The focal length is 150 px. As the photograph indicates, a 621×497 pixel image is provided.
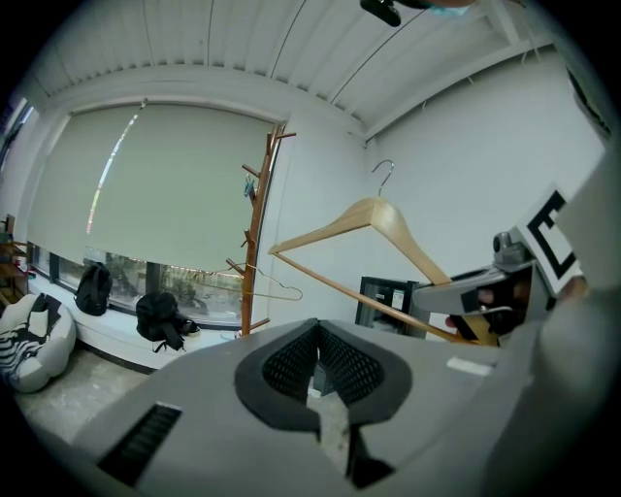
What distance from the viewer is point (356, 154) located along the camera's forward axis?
1485 mm

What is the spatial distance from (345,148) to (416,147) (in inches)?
28.94

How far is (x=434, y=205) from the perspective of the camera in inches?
36.14

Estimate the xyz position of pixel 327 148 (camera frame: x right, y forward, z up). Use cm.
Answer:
(14.9, 131.7, 101.4)

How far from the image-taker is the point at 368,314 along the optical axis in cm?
89.1

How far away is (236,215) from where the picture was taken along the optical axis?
1.132 metres

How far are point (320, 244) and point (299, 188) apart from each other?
1.650 ft

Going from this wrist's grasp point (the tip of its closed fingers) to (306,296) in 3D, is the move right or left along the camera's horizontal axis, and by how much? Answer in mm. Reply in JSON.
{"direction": "left", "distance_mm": 62}

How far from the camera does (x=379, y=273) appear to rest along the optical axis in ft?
4.271

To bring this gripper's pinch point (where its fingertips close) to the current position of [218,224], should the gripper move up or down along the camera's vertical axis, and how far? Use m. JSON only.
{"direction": "up", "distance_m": 0.241}

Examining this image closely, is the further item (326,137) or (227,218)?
(326,137)

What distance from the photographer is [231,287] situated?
1.133 metres

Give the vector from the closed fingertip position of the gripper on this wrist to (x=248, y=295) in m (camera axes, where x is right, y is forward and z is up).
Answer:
(-0.245, 0.395, -0.125)

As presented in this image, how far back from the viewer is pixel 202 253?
3.304 feet

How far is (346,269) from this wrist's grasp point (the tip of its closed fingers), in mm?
1292

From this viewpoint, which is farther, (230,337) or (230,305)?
(230,305)

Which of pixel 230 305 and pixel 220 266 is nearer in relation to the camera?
pixel 220 266

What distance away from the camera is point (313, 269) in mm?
1203

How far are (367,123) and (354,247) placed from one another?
1.527 meters

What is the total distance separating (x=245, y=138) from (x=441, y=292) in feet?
5.645

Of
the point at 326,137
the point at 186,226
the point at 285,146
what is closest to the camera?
the point at 186,226

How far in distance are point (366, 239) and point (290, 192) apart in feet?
2.880

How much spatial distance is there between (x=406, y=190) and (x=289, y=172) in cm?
103.9

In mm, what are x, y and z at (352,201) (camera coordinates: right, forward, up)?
(402, 1411, 467)

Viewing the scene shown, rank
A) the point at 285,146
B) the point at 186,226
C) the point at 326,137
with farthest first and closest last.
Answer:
1. the point at 326,137
2. the point at 285,146
3. the point at 186,226

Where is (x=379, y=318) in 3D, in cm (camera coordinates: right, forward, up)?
(41.4, 80.7, -44.1)

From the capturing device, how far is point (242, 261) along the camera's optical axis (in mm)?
1140
